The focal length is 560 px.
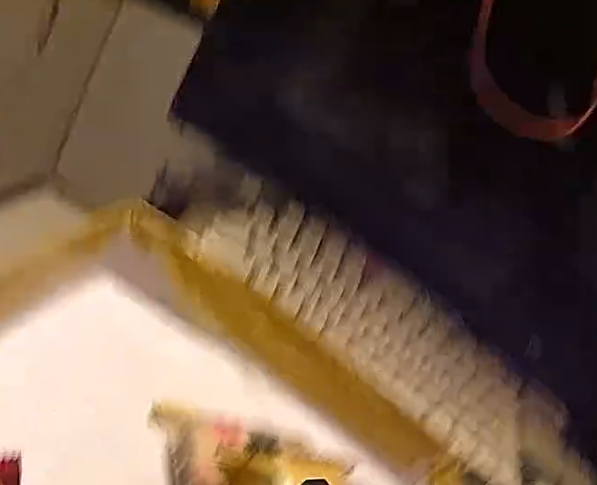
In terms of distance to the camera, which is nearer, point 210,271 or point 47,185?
point 210,271

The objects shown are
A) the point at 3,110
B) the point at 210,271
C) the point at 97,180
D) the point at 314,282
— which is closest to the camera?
the point at 210,271

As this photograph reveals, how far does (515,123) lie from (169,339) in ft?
0.897

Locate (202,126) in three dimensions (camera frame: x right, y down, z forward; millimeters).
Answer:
(-70, -91, 429)

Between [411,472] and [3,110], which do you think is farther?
[3,110]

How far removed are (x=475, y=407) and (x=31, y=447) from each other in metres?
0.310

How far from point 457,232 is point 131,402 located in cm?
28.2

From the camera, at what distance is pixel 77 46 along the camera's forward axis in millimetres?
1383

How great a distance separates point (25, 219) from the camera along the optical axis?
148.4 cm

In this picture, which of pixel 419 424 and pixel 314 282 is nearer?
pixel 419 424

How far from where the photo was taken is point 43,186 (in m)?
1.634

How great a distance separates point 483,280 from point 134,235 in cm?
27.4

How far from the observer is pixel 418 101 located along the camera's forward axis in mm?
390

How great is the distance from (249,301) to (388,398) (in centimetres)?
9.4

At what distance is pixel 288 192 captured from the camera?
0.434 meters

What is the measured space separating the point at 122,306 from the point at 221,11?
23.6cm

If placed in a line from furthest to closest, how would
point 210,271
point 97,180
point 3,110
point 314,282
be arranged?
1. point 97,180
2. point 3,110
3. point 314,282
4. point 210,271

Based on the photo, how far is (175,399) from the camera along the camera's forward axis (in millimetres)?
252

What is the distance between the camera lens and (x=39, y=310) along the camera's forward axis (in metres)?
0.242

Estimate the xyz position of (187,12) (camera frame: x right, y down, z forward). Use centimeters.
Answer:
(-27.3, -66.1, 149.7)

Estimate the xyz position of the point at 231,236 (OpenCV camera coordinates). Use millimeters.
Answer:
(-43, -4, 362)

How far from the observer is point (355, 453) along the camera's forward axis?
0.300m

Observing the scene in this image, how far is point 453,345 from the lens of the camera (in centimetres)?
42.2
